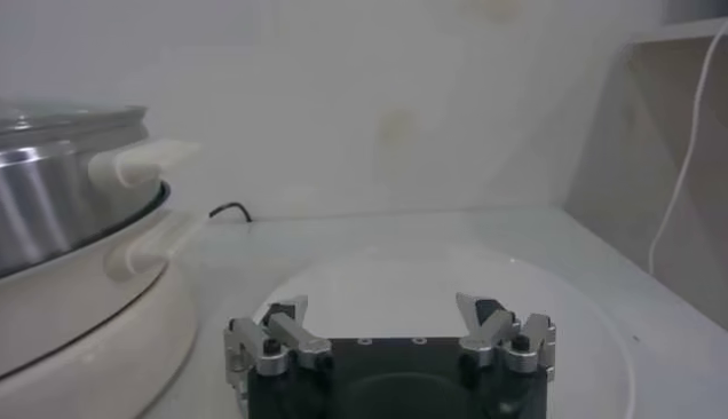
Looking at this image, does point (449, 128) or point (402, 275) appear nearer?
point (402, 275)

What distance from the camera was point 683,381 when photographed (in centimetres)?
28.0

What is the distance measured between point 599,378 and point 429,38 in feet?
1.57

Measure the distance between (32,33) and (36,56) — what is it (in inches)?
1.27

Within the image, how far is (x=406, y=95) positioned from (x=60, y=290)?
0.49m

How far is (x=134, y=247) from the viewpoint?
0.822 ft

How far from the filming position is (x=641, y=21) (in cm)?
54.3

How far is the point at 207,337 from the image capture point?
0.37 m

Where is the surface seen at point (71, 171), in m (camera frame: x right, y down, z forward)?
(-0.175, -0.023, 0.224)

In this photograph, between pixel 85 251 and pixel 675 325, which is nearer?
pixel 85 251

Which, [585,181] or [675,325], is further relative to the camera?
[585,181]

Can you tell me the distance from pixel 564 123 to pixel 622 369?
0.44 m

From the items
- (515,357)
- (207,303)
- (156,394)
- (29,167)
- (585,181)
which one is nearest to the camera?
(515,357)

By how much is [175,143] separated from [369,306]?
0.774 feet

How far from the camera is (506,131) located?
1.962 ft

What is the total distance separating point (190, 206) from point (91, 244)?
0.44m

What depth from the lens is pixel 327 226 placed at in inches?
24.19

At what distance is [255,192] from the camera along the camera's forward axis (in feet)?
2.11

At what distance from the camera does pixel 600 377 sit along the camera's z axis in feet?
0.87

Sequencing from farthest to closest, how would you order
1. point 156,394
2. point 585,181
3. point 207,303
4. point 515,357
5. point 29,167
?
point 585,181
point 207,303
point 156,394
point 29,167
point 515,357

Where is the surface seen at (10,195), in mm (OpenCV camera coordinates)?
(-190, -8, 202)

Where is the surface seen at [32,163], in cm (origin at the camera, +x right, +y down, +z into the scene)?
(-18.4, -2.6, 20.9)

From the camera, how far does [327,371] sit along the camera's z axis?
0.14 meters
